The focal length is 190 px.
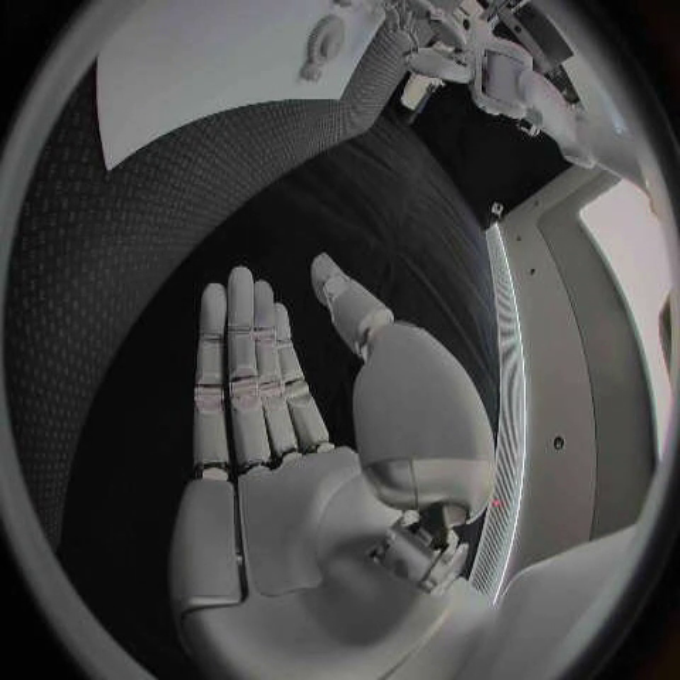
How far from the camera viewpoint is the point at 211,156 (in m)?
0.130

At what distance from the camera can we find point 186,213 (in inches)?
5.71

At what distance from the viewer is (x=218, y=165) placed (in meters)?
0.145

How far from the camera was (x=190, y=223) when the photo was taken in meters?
0.159
